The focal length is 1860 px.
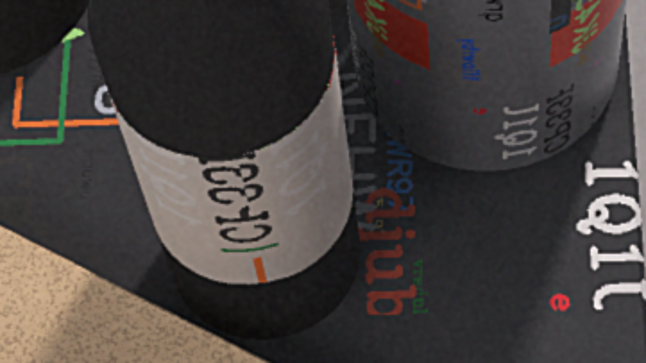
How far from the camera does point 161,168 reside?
0.49 metres

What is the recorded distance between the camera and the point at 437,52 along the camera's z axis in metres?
0.53

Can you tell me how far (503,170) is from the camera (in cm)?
59.6

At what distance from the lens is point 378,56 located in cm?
56.0

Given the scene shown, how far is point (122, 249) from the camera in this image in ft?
1.94

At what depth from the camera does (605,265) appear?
577 mm

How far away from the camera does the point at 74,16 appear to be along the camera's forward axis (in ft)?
2.07
